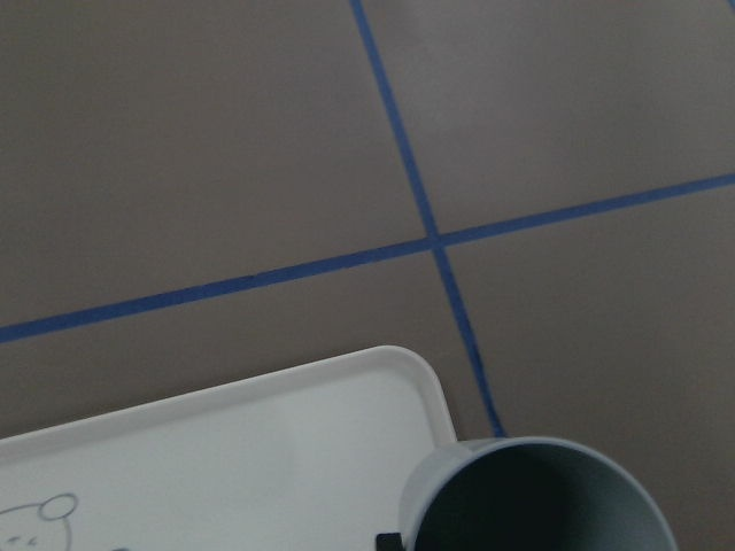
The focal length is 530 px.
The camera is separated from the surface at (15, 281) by 335 mm.
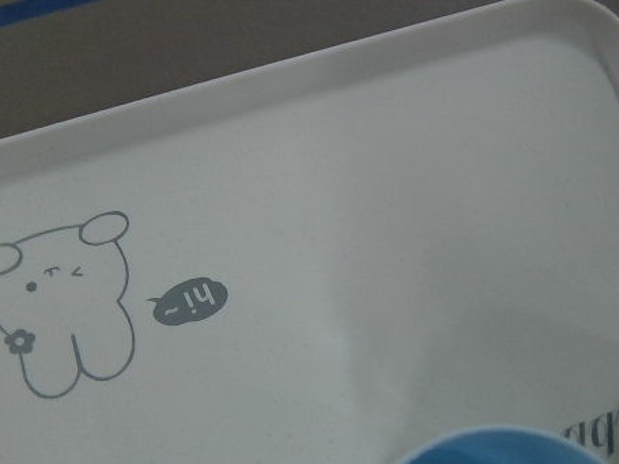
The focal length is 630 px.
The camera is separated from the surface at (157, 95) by 257 mm.
